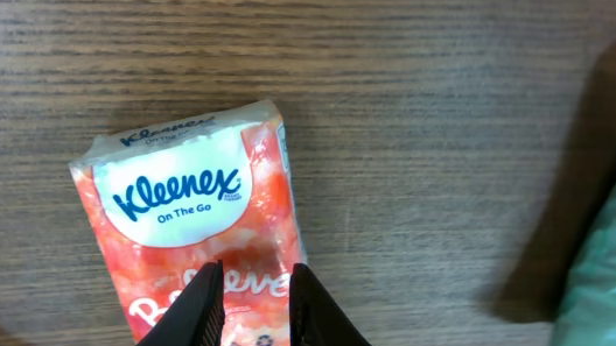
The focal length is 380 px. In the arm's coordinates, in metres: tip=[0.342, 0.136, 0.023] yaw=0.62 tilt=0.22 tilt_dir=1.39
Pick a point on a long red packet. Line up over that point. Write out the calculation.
Long red packet: pixel (183, 179)
Going straight down, the gripper lands at: (252, 265)
Gap right in the image ~ -0.017 m
Gap up in the image ~ 0.026 m
Image right, in the arm's axes = (cos(yaw), sin(yaw)) = (cos(0.62), sin(0.62)) = (0.814, 0.581)
Image up, in the arm's axes = (-sin(yaw), cos(yaw)) = (-0.581, 0.814)
Move = gap right * image right + gap up * image up = -0.017 * (0.814, 0.581) + 0.026 * (-0.581, 0.814) = (-0.029, 0.011) m
New position = tip + move = (0.342, 0.136) + (-0.029, 0.011) = (0.313, 0.147) m
Distance to move = sqrt((-0.029)**2 + 0.011**2) = 0.031 m
Already lined up (within 0.02 m)? 0.031 >= 0.02, so no
